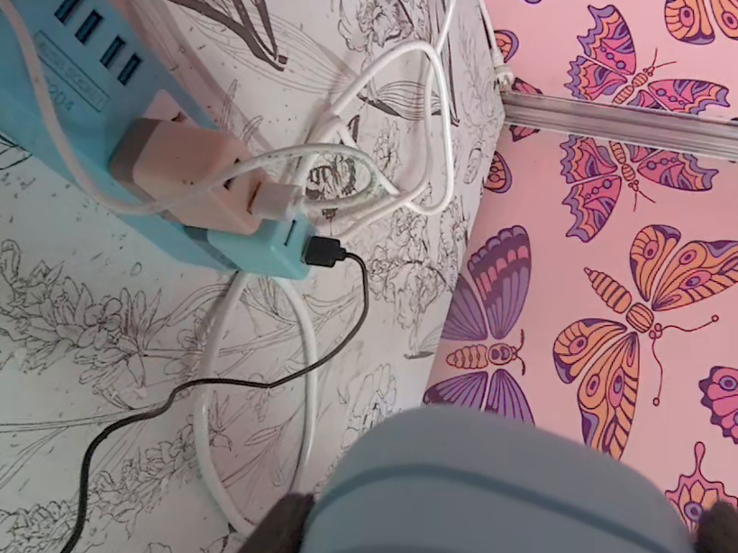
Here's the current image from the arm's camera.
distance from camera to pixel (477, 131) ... 751 millimetres
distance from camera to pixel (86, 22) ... 236 millimetres
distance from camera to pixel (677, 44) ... 641 millimetres
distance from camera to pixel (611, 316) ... 727 millimetres
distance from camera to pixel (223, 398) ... 412 millimetres
